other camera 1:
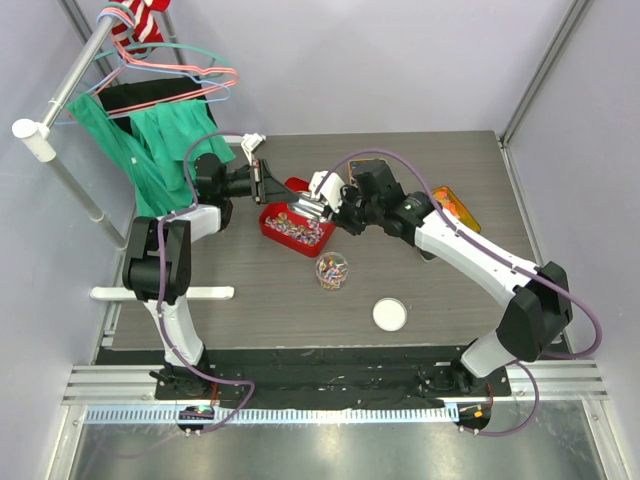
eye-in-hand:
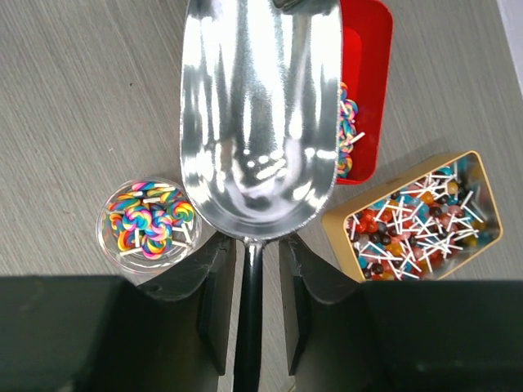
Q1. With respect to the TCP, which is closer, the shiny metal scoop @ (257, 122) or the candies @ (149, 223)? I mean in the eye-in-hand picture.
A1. Go with the shiny metal scoop.

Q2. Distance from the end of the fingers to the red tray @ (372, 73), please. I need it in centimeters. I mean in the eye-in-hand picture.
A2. Close to 27.2 centimeters.

